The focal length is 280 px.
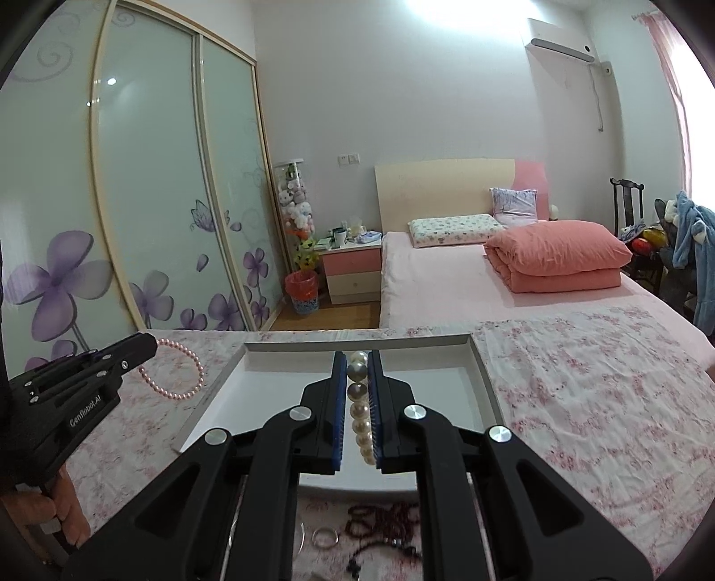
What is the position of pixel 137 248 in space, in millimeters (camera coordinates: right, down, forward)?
(-919, -174, 875)

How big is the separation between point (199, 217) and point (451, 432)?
158.8 centimetres

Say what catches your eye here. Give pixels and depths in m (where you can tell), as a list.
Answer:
- dark red bead necklace (384, 518)
- small cross pendant (352, 568)
- pink bracelet (174, 373)
- tray (438, 389): 0.297 m
- pearl bracelet (359, 402)
- metal ring (323, 536)

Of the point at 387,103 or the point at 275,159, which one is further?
the point at 275,159

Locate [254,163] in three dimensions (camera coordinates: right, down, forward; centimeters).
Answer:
(-79.7, -98.2, 187.0)

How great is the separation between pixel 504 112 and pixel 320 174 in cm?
166.8

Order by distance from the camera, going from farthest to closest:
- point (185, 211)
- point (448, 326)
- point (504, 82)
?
point (504, 82) → point (185, 211) → point (448, 326)

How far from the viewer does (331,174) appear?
2.10 meters

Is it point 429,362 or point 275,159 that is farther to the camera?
point 275,159

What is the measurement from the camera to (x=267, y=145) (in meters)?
2.04

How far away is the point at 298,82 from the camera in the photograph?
179.7 centimetres

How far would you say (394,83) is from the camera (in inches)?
68.49

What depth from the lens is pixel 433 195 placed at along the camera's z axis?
2012 mm

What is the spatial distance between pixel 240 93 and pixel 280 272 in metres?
1.56

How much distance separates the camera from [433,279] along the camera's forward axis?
1315 millimetres

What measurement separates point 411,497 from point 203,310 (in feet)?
4.72

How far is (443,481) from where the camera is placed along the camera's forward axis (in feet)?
0.16

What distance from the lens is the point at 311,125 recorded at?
6.399 ft
